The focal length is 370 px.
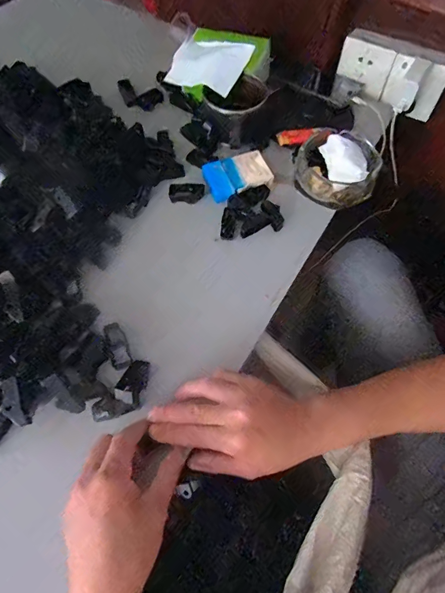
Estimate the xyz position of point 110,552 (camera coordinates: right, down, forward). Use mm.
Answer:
(-83, 190, 275)

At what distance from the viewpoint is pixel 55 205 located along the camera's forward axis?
1.490 ft

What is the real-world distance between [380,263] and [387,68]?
0.343 meters

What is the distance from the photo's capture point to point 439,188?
0.718 meters

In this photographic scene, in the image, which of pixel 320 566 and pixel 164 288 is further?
pixel 164 288

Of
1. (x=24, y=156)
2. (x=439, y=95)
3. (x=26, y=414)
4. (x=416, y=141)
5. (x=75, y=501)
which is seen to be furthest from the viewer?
(x=416, y=141)

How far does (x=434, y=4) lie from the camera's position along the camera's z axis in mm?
496

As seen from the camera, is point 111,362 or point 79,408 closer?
point 79,408

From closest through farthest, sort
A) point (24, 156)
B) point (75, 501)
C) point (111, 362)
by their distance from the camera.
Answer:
point (75, 501) → point (111, 362) → point (24, 156)

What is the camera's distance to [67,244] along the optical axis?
455 mm

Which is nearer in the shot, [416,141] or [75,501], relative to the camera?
[75,501]

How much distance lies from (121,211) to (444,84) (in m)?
0.535

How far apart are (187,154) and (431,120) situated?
0.426 metres

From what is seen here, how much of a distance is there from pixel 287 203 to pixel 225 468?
345mm

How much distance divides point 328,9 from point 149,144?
36.4 centimetres

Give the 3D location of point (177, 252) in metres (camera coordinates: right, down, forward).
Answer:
(-0.060, -0.058, 0.493)

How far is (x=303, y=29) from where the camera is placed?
0.633 meters

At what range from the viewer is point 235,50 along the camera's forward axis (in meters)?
0.553

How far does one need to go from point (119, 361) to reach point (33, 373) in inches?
3.38

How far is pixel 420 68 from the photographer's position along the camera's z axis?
579 mm

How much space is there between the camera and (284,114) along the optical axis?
58.0 cm

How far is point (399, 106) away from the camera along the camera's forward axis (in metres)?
0.576

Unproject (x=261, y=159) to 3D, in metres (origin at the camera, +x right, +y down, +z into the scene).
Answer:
(0.056, -0.198, 0.536)
